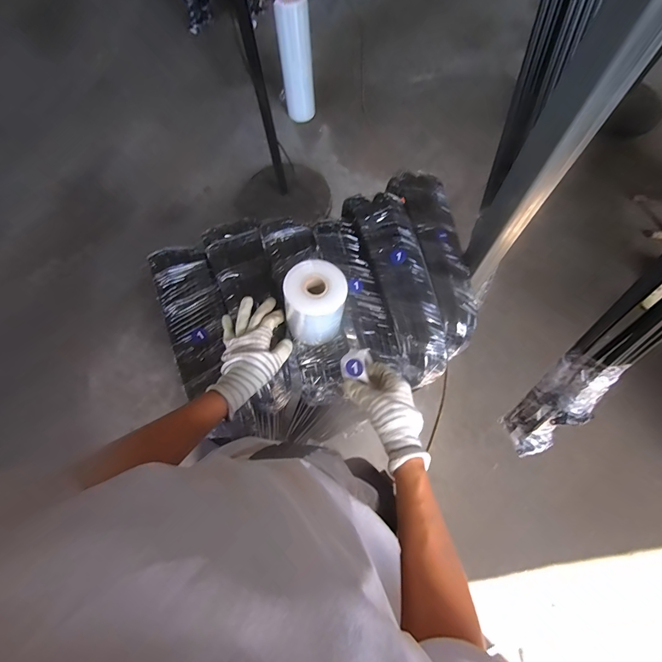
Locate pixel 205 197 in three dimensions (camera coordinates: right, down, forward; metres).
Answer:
(-0.601, -0.638, 1.716)

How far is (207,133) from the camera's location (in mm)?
1738

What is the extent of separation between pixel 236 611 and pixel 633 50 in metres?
0.436

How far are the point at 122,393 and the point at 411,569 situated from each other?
4.777 feet

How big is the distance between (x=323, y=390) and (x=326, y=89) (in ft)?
5.590

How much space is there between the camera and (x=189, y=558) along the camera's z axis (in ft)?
0.645

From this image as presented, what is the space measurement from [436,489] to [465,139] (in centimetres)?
161.8

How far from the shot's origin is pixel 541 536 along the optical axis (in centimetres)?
117.5

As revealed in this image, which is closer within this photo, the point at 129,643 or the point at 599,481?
the point at 129,643

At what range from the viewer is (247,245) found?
0.613 m

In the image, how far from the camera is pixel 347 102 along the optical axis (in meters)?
1.728

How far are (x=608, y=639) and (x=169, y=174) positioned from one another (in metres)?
2.423

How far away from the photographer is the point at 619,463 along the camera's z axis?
1183 mm

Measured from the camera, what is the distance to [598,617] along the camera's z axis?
1.123m

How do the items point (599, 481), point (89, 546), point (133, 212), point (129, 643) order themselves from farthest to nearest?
point (133, 212)
point (599, 481)
point (89, 546)
point (129, 643)

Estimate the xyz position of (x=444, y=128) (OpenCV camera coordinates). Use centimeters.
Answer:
(56.6, -100.8, 178.6)

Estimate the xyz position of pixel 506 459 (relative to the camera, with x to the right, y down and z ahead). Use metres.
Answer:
(0.615, 0.448, 1.253)

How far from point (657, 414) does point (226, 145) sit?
2.068 m

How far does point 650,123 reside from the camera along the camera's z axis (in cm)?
159.5

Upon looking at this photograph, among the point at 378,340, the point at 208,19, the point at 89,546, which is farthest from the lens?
the point at 208,19

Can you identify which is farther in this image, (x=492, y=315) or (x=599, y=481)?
(x=492, y=315)

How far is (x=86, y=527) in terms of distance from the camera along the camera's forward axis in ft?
0.649

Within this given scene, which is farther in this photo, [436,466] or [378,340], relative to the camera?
[436,466]
